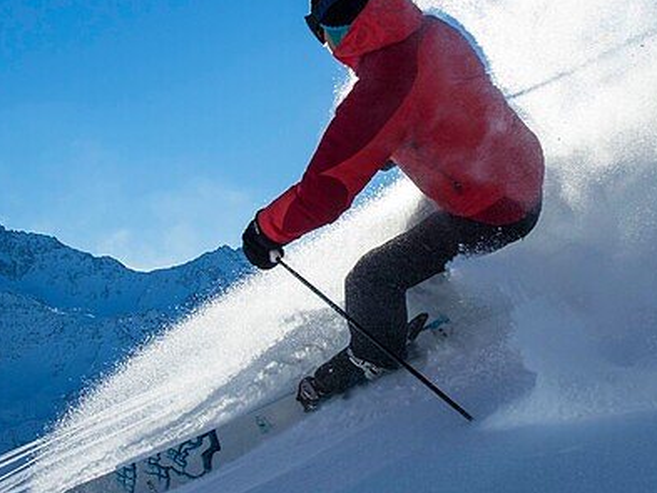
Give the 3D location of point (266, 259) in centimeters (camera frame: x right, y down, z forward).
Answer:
(-31, 6, 441)

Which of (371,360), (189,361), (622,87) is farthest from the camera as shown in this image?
(189,361)

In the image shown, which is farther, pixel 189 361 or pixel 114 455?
pixel 189 361

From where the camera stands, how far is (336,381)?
4.46m

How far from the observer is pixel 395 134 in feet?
12.4

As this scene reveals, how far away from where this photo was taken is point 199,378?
22.8 ft

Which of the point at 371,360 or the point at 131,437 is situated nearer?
the point at 371,360

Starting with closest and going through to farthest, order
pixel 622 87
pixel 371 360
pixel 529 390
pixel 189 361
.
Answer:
1. pixel 529 390
2. pixel 371 360
3. pixel 622 87
4. pixel 189 361

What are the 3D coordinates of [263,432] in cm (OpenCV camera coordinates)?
(-32, 98, 455)

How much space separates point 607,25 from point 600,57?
65.2 inches

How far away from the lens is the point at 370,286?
4.32 meters

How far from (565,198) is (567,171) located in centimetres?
23

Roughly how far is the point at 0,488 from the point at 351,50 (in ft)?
16.9

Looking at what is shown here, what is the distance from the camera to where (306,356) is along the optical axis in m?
5.22

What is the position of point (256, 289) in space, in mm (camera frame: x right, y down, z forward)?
(-742, 449, 9157)

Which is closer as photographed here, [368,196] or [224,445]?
[224,445]

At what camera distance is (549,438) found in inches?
109

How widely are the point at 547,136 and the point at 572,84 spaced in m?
1.36

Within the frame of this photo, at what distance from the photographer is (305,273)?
6.97 metres

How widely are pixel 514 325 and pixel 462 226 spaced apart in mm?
564

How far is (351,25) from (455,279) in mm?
1621

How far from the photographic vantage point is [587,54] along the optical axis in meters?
7.67

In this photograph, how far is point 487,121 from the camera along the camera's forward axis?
12.7ft
